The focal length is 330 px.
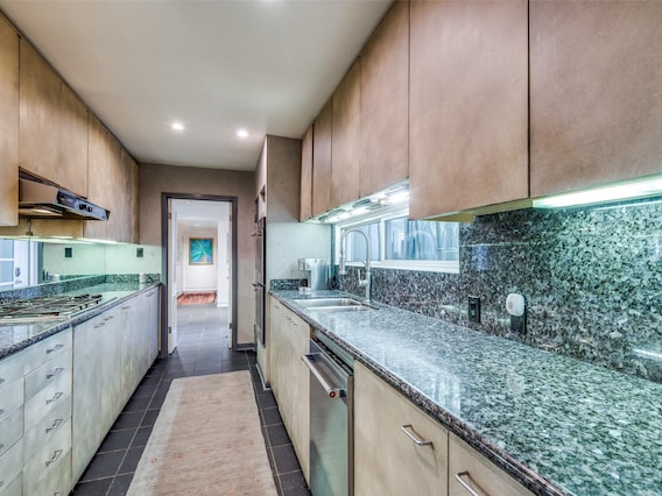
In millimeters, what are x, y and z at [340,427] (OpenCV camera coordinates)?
(42, 709, 1280)

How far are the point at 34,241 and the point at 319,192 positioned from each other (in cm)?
235

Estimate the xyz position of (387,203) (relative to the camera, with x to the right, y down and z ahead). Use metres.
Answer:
(0.36, -0.28, 2.02)

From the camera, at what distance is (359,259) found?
289cm

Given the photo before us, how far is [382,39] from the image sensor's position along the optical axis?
164 centimetres

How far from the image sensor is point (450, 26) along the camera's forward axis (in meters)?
1.11

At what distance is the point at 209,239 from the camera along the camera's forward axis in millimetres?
10428

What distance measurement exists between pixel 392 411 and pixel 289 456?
4.92 feet

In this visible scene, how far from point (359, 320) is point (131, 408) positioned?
2.31 meters

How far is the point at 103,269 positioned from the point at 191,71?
9.58 ft

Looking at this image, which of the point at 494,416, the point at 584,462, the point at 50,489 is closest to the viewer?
the point at 584,462

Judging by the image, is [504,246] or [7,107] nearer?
[504,246]

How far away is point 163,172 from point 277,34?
10.4 ft

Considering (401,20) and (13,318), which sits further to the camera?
(13,318)

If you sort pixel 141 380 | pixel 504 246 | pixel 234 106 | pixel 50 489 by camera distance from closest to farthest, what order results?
pixel 504 246, pixel 50 489, pixel 234 106, pixel 141 380

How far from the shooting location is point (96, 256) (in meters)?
3.77

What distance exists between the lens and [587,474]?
478mm

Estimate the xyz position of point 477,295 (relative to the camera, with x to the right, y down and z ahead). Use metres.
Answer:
(0.64, 0.21, 1.41)

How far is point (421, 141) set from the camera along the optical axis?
127 centimetres

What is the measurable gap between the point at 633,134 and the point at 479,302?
903 millimetres

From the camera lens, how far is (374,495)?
101 cm

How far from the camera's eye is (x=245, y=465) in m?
2.00

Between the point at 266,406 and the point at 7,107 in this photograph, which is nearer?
the point at 7,107
